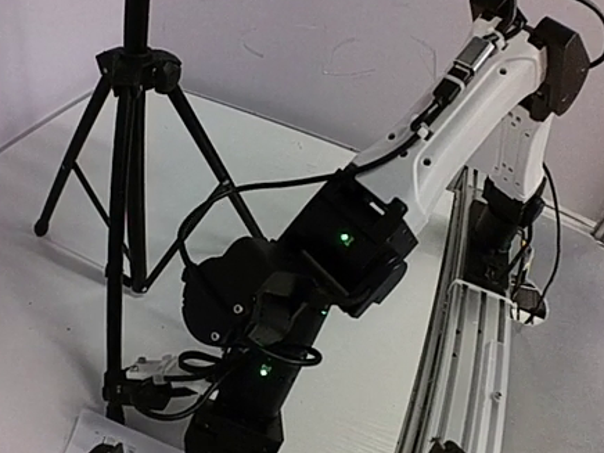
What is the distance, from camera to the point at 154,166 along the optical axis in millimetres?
705

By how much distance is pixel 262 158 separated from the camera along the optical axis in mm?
779

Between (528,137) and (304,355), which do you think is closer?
(304,355)

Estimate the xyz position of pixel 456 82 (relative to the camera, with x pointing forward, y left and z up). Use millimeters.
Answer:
(315, -111, 102)

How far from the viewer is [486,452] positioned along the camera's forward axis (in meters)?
0.439

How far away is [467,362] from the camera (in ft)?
1.737

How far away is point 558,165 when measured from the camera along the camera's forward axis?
776 millimetres

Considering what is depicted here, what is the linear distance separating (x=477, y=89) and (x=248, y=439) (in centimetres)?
30.1

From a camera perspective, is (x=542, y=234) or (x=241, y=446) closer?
(x=241, y=446)

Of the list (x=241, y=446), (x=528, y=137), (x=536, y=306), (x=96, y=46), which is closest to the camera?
(x=241, y=446)

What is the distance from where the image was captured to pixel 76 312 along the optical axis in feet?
1.580

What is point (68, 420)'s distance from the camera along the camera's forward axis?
1.277 ft

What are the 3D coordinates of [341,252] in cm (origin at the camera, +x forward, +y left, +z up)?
(31.7, -2.7, -1.8)

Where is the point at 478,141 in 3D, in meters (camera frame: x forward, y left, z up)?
(0.327, -0.130, 0.062)

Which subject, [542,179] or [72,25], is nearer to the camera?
[542,179]

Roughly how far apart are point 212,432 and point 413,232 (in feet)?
0.671

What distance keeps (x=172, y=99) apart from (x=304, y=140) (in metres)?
0.508

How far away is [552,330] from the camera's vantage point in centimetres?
59.9

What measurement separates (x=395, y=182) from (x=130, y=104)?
0.652 ft

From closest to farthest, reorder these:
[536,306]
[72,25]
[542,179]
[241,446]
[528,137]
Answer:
[241,446]
[528,137]
[542,179]
[536,306]
[72,25]

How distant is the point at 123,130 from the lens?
331 millimetres

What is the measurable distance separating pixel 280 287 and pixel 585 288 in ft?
2.075
